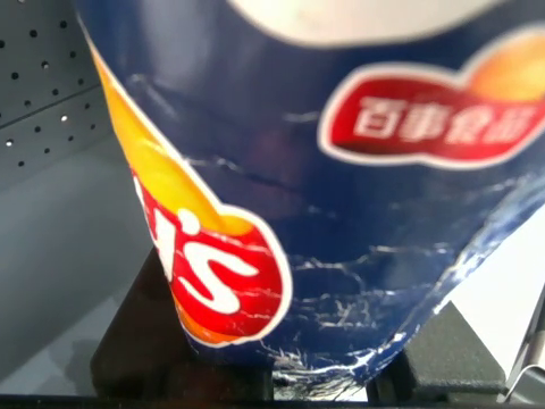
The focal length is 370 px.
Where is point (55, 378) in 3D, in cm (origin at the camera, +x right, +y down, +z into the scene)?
(-13.3, 10.6, 21.4)

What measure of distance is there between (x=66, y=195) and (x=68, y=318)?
4.60 inches

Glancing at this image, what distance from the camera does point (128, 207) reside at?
0.315 m

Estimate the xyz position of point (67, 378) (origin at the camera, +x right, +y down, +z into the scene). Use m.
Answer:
(-0.125, 0.107, 0.216)

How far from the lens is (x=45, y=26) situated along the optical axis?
0.888 feet

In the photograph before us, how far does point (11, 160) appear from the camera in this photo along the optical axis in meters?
0.299

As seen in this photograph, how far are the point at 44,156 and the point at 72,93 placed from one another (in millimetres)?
62

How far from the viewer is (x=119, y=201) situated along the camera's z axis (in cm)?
31.6

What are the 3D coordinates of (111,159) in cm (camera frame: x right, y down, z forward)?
(-15.6, -4.3, 34.9)

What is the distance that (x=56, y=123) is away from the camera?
0.317 m

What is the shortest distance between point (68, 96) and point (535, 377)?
0.516 metres

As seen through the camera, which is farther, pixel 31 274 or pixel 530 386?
pixel 530 386

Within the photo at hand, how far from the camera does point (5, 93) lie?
0.887 ft

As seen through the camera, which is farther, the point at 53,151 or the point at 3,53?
the point at 53,151

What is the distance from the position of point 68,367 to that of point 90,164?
0.625 feet

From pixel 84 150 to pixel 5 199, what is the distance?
0.084m

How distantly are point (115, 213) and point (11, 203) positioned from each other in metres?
0.086

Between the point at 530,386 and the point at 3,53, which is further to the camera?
the point at 530,386

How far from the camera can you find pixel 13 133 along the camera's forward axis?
0.948 feet

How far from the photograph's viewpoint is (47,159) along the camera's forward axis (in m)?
0.326

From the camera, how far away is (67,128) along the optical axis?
12.93 inches
